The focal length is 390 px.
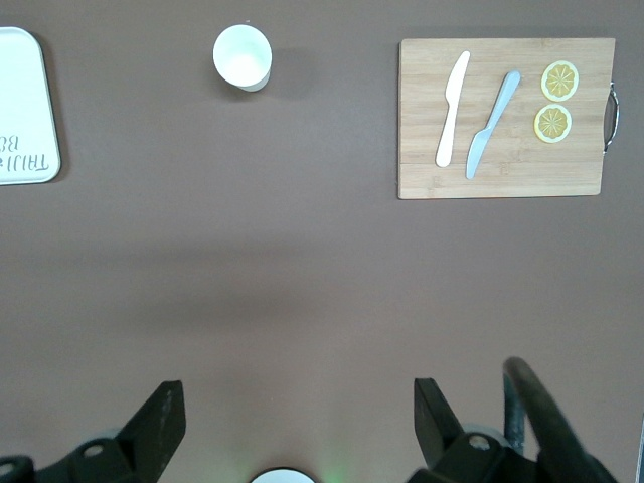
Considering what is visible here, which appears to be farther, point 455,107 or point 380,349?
point 380,349

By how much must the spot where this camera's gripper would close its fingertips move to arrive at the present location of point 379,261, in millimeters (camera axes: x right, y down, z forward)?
(102, -30, 478)

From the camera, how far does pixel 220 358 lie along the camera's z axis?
2.154 ft

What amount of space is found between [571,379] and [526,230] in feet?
0.95

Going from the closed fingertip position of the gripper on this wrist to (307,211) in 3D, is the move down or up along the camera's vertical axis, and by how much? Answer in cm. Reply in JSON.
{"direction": "up", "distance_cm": 11.0}

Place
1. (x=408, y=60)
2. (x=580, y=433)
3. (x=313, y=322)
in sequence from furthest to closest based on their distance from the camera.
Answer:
(x=580, y=433)
(x=313, y=322)
(x=408, y=60)

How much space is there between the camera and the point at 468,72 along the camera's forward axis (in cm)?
59.1

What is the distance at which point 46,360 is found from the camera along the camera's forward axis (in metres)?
0.64

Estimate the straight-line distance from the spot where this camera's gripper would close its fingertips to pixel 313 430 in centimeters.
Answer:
58.6

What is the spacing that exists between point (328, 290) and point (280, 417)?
0.797 feet

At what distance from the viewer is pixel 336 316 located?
0.65m

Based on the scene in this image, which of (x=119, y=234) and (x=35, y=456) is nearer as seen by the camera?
(x=119, y=234)

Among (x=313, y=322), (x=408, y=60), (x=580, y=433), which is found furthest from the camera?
(x=580, y=433)

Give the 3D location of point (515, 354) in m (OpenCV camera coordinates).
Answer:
(0.335, 0.196, 0.677)

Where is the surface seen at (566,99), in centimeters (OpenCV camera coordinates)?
(37.8, -22.6, 60.4)

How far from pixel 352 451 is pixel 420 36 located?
70.3 centimetres

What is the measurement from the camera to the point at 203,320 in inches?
25.39

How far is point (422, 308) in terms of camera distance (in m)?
0.66

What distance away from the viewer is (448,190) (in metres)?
0.62

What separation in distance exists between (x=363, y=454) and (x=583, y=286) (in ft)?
1.59

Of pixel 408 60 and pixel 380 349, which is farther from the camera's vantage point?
pixel 380 349

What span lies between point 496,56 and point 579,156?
0.683ft

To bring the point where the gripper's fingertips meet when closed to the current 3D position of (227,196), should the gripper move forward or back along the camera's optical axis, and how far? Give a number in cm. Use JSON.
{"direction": "forward", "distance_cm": 45.2}

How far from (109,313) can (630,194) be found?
884 mm

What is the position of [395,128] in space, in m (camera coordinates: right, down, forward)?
(0.112, -0.180, 0.609)

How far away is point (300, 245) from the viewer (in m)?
0.63

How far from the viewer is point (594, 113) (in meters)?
0.61
